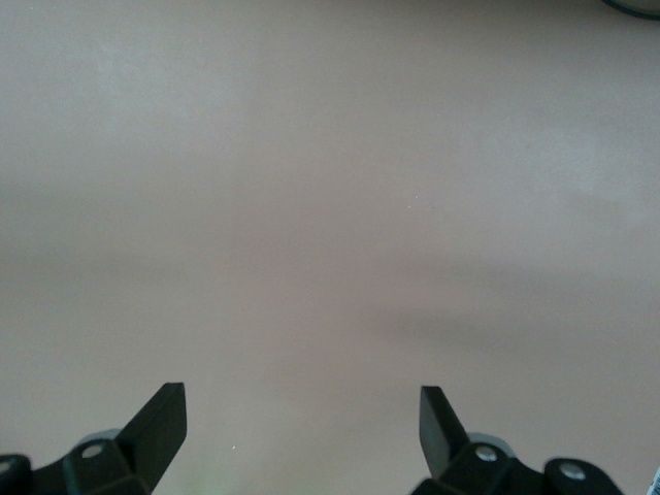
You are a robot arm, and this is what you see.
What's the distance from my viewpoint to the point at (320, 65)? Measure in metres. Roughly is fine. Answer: 0.52 metres
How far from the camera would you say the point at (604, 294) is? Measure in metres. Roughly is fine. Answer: 0.59 metres
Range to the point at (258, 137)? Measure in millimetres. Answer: 540 millimetres
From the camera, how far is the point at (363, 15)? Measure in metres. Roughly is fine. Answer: 0.51 metres
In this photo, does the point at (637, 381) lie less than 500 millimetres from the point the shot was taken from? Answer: no
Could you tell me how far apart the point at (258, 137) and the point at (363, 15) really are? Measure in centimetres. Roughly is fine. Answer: 21 centimetres
